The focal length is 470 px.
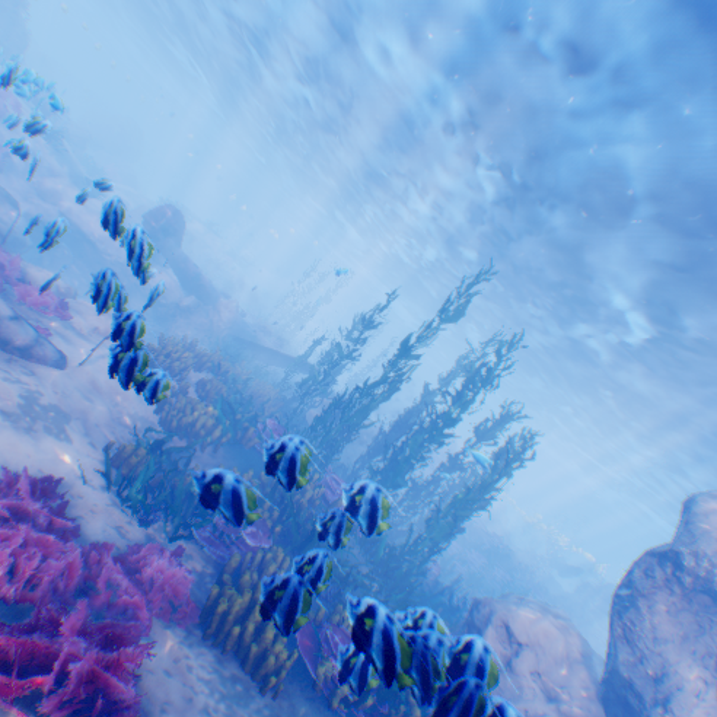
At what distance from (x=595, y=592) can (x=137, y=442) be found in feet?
110

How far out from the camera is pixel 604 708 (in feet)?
30.8

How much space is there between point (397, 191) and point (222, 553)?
22931 mm

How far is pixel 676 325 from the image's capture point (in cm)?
1699

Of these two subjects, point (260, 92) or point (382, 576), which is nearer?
point (382, 576)

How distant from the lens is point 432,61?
47.7 feet

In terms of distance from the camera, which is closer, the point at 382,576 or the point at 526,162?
the point at 382,576

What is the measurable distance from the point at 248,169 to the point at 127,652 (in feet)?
225

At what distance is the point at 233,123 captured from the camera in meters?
45.4

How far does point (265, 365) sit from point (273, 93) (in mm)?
17654

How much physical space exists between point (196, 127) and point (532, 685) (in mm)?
79688

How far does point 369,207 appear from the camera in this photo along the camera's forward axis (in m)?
33.7

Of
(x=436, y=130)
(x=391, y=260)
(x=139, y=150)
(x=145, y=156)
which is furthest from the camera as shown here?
(x=145, y=156)

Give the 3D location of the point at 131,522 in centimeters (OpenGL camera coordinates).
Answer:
(-378, -270, -755)

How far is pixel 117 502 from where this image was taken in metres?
7.68

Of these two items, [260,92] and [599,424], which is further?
[599,424]

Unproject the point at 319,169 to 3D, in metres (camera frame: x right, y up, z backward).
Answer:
(-3.11, 14.64, -35.35)

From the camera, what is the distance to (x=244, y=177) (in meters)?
75.4

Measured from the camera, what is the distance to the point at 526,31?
11062 millimetres

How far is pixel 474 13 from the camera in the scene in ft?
38.5

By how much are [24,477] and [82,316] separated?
728 cm

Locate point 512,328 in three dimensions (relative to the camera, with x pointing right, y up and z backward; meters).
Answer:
(10.10, 2.08, -32.00)

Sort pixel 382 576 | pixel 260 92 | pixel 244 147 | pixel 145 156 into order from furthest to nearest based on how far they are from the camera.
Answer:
pixel 145 156
pixel 244 147
pixel 260 92
pixel 382 576
